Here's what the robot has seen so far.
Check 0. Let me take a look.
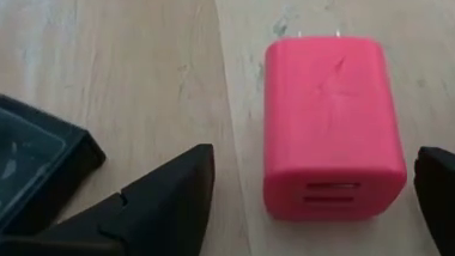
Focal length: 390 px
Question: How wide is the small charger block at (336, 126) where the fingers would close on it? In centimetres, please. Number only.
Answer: 3.0

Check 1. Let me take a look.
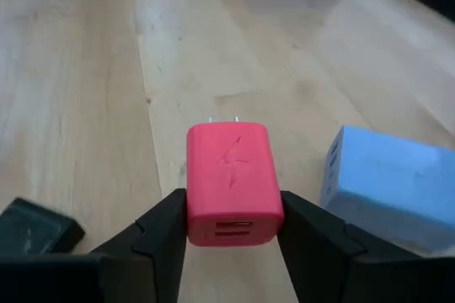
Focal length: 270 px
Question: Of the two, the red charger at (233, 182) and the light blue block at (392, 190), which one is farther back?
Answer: light blue block

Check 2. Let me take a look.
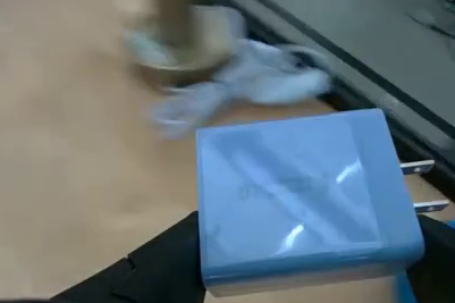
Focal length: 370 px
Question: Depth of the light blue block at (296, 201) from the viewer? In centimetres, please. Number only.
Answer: 8.6

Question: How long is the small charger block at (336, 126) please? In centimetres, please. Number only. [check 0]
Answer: 4.8

